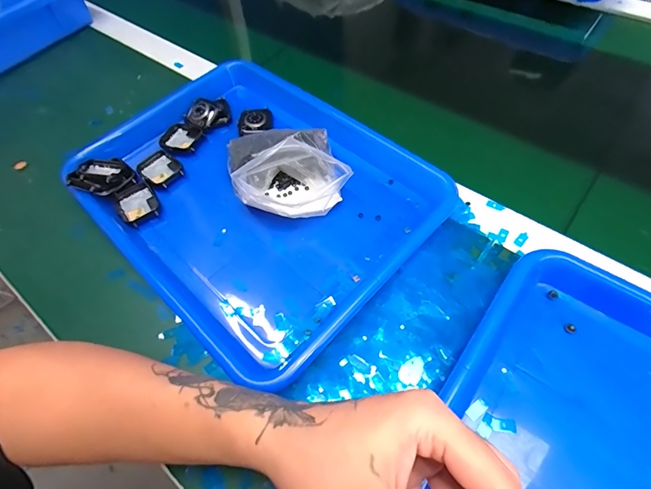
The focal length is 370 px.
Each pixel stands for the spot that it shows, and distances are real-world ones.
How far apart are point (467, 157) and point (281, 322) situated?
6.225 feet

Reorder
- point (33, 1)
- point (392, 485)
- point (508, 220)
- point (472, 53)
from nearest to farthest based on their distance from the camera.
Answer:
1. point (392, 485)
2. point (508, 220)
3. point (33, 1)
4. point (472, 53)

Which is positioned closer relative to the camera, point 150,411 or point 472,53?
point 150,411

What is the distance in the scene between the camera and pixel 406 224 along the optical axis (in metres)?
0.34

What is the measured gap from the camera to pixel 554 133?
1774mm

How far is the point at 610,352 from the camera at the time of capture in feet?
0.89

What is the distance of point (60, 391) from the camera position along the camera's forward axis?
22.6 cm

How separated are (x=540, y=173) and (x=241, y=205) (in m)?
1.93

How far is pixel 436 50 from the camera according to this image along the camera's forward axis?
166.7 centimetres

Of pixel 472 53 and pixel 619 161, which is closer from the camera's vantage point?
pixel 472 53

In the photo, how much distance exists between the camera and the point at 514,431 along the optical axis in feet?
0.82

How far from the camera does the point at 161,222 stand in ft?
1.23

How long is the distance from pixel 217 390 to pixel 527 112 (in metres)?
1.98

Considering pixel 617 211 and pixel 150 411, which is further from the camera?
pixel 617 211

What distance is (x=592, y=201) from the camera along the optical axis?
1.90 meters

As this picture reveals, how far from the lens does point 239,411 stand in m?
0.20

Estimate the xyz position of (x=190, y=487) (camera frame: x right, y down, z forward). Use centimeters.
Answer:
(-9.1, 16.4, 25.3)

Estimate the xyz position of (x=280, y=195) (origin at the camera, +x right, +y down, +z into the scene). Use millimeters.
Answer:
(-44, -48, 366)

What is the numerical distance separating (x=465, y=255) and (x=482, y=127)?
1.79 m

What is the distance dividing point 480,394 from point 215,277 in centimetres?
23.2

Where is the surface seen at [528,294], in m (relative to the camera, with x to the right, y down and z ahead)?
(0.157, 0.039, 0.289)

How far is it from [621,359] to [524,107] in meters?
1.81

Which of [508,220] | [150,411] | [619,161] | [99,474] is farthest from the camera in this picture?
[619,161]
